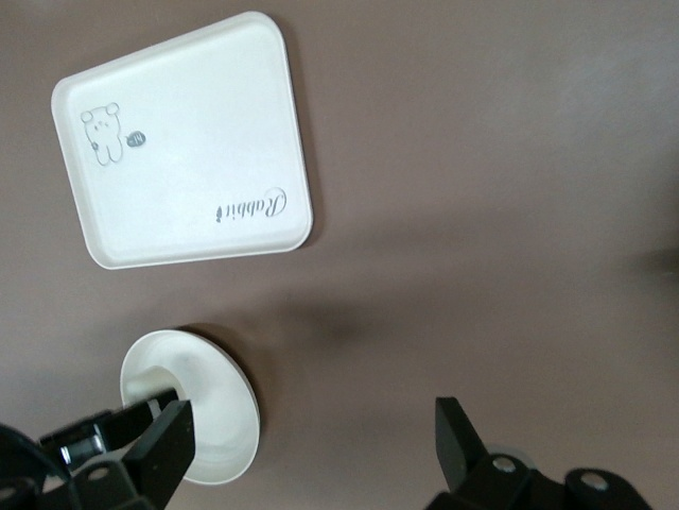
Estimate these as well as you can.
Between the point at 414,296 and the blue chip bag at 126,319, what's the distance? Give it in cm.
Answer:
Not in the image
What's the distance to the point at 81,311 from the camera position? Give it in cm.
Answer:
54.6
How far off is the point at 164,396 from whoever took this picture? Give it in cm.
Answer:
44.3
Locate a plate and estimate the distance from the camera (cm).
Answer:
207,414, 49.6 centimeters
